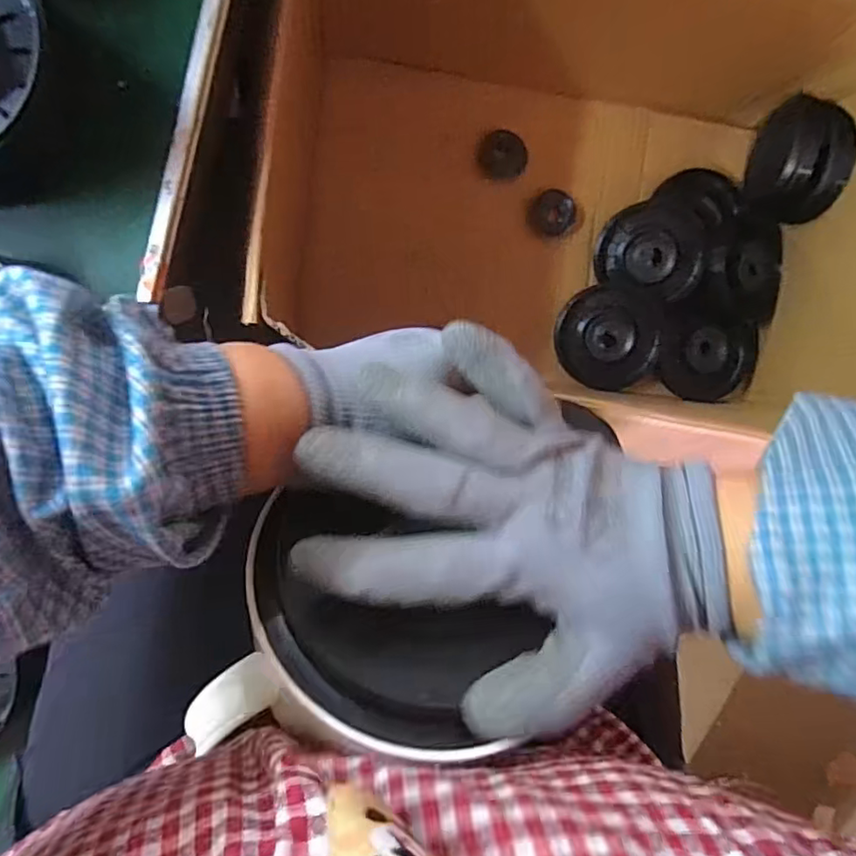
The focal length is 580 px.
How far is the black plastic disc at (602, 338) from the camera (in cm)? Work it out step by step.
Edges: (553, 335), (662, 335)
True span ≈ 15.2 cm
Span in the image = 662 - 553 = 109 px
Distance = focal length × true span / span in the image = 580 × 15.2 / 109 = 80.9 cm
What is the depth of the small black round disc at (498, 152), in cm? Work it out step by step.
Edges: (474, 156), (529, 155)
True span ≈ 7.5 cm
Span in the image = √((529 - 474)² + (156 - 155)²) = 55 px
Distance = focal length × true span / span in the image = 580 × 7.5 / 55 = 79.1 cm
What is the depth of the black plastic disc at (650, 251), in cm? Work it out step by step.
Edges: (593, 253), (707, 253)
True span ≈ 15.7 cm
Span in the image = 707 - 593 = 114 px
Distance = focal length × true span / span in the image = 580 × 15.7 / 114 = 79.9 cm
